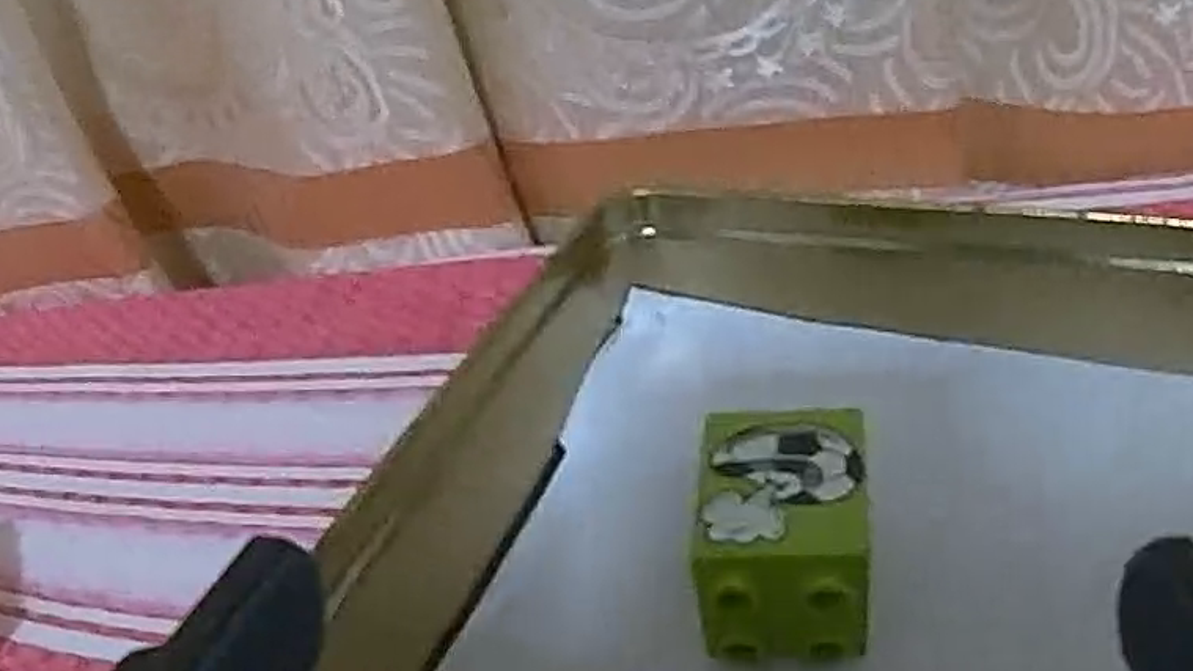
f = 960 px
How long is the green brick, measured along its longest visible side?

~4.8 cm

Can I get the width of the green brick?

~3.1 cm

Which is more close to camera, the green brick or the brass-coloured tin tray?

the green brick

